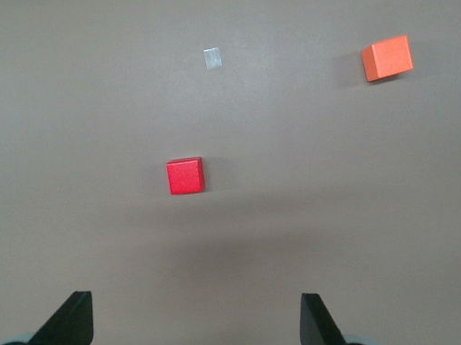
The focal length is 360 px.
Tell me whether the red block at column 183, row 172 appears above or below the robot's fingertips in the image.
The red block at column 183, row 172 appears above the robot's fingertips in the image.
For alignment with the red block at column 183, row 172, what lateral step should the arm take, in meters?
Estimate: 0.045 m to the left.
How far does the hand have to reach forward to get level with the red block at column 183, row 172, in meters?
Still 0.373 m.
